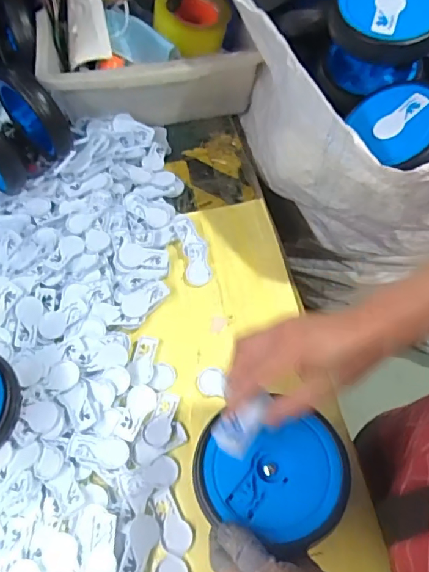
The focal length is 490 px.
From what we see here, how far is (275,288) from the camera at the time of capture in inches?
25.46

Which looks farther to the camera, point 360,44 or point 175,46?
point 175,46

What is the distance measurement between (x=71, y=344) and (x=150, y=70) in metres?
0.400

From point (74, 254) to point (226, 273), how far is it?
0.667 ft

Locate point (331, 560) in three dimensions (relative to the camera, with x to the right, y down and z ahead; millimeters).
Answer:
(117, 274, 482)

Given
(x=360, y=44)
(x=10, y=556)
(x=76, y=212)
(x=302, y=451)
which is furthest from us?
(x=76, y=212)

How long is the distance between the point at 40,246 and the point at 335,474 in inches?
18.44

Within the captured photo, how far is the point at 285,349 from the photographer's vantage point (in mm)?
376

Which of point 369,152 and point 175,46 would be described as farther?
point 175,46

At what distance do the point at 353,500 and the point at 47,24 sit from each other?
0.810 m

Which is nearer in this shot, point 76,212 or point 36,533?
point 36,533

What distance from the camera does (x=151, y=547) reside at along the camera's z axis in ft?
1.601

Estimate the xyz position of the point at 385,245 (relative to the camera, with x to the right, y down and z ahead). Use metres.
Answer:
(0.242, -0.058, 0.696)

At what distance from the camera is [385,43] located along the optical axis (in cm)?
55.4

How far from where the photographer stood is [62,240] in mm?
657

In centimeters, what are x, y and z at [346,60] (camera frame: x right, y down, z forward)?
(17.1, -29.3, 64.6)

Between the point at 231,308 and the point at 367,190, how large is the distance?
0.715 feet

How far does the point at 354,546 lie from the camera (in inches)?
19.26

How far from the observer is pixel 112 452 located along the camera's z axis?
0.533 metres

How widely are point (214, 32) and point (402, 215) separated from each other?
411mm

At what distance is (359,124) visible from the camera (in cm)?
57.4

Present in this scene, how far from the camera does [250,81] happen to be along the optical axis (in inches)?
29.93

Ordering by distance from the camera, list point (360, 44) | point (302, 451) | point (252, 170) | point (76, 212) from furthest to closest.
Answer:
point (252, 170), point (76, 212), point (360, 44), point (302, 451)
